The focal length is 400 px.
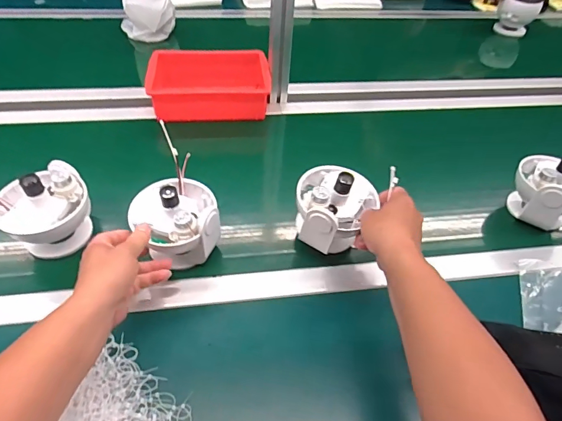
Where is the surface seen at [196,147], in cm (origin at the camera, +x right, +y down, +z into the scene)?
(-18.5, -13.9, 86.7)

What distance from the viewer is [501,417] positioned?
11.33 inches

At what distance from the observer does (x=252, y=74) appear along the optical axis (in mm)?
887

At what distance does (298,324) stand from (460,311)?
220 millimetres

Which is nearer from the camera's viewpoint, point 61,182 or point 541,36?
point 61,182

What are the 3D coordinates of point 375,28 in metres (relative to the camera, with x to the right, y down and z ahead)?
(0.357, -0.690, 1.505)

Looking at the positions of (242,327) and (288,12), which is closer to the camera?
(242,327)

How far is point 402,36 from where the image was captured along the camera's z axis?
1486 millimetres

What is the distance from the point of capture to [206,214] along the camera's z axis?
1.731 ft

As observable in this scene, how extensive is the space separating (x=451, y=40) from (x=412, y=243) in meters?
1.169

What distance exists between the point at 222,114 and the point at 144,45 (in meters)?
0.426

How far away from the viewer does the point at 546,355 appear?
438mm

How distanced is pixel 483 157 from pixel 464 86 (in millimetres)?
197

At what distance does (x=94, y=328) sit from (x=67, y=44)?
111.0cm

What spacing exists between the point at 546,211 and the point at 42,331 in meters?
0.680

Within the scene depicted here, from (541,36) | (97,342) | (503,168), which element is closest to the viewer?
(97,342)

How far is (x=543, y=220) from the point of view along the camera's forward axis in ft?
2.036

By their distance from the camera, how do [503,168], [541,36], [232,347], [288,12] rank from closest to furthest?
[232,347]
[288,12]
[503,168]
[541,36]

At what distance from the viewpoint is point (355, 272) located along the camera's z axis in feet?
2.102

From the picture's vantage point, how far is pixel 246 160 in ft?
3.022

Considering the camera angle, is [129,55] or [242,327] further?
[129,55]

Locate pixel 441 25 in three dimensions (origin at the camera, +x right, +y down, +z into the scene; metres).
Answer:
(0.547, -0.634, 1.356)

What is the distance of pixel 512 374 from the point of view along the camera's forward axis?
0.320 meters
